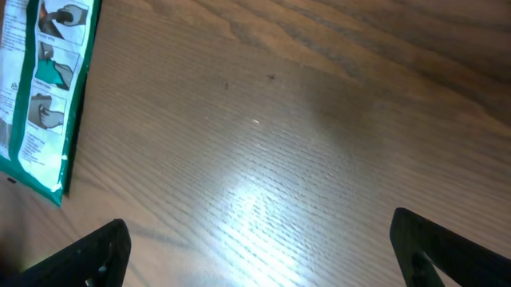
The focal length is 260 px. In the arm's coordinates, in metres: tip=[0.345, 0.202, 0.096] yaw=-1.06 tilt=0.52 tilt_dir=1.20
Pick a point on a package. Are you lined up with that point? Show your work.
Package: at (49, 27)
Going straight down, the gripper lands at: (302, 184)
Offset right in the image ≈ -0.246 m
Offset up in the image ≈ 0.142 m
Image right, in the arm's axes = (cos(yaw), sin(yaw)) = (cos(-1.06), sin(-1.06)) = (0.489, -0.872)
Image up, in the arm's axes = (-sin(yaw), cos(yaw)) = (0.872, 0.489)
Move = offset right × image right + offset up × image up = -0.246 × (0.489, -0.872) + 0.142 × (0.872, 0.489) = (0.004, 0.284) m
New position = tip + move = (0.345, 0.202) + (0.004, 0.284) = (0.349, 0.486) m
Length of the move = √(0.004² + 0.284²) = 0.284 m
Lined up (within 0.02 m)? 0.284 ≥ 0.02, so no
